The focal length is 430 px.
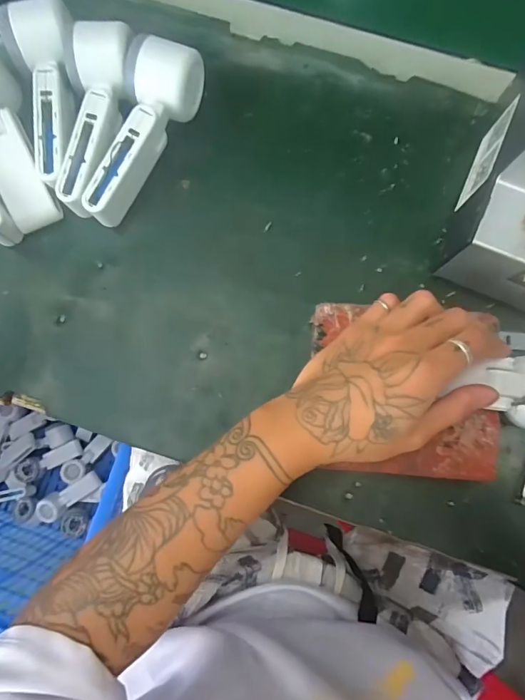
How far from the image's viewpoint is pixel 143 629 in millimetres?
280

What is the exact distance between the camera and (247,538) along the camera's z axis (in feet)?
1.752

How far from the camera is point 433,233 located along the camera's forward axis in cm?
39.7

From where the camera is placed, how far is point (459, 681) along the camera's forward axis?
0.441m

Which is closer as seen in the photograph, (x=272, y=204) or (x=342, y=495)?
(x=342, y=495)

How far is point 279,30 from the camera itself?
0.412m

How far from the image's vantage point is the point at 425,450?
331 mm

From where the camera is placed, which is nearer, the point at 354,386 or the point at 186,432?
the point at 354,386

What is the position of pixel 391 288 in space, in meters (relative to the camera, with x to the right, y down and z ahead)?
(0.116, -0.055, 0.387)

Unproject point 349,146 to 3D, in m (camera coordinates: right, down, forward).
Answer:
(0.083, -0.194, 0.411)

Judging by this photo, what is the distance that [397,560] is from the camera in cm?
52.3

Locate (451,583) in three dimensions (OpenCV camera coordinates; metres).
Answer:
(0.217, 0.269, 0.497)

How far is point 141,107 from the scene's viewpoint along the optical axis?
14.49 inches

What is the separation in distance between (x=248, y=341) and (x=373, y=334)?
12.5 cm

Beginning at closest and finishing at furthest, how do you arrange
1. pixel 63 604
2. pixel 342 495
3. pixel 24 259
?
pixel 63 604, pixel 342 495, pixel 24 259

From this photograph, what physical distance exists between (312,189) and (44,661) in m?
0.403

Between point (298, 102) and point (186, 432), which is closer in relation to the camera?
point (186, 432)

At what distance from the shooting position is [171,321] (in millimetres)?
386

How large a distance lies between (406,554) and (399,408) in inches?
13.61

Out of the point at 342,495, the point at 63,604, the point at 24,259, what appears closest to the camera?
the point at 63,604

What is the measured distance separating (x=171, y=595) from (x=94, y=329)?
0.227m

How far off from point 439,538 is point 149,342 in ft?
0.976

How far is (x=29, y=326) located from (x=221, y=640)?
1.077 feet
